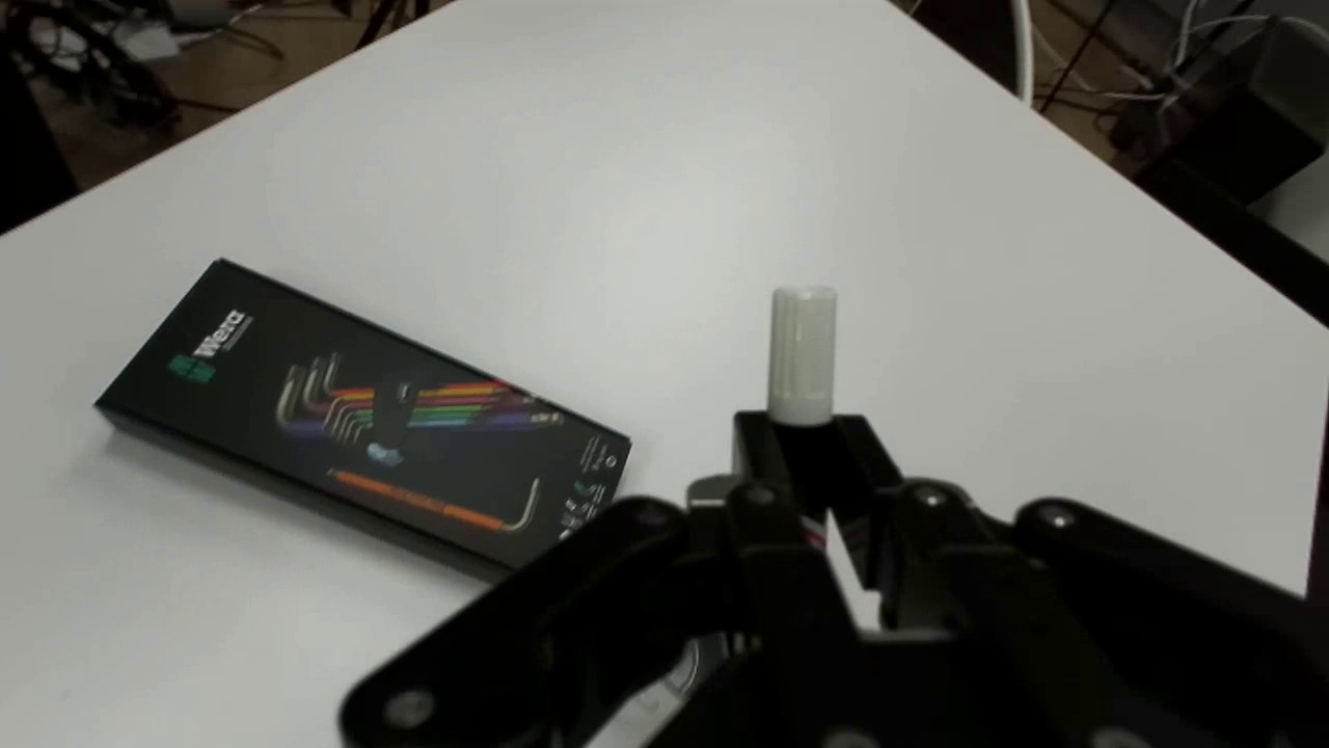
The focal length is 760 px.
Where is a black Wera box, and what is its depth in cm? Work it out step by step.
Position in the image: (436, 455)
Endpoints: (328, 512), (402, 338)
Span in pixels = sqrt((402 - 328)^2 + (512 - 338)^2) = 189 px
Real span: about 9.9 cm
Distance from the camera = focal length * real span / span in pixels = 760 * 9.9 / 189 = 39.8 cm
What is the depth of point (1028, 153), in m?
0.75
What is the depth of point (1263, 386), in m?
0.70
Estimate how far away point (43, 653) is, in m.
0.34
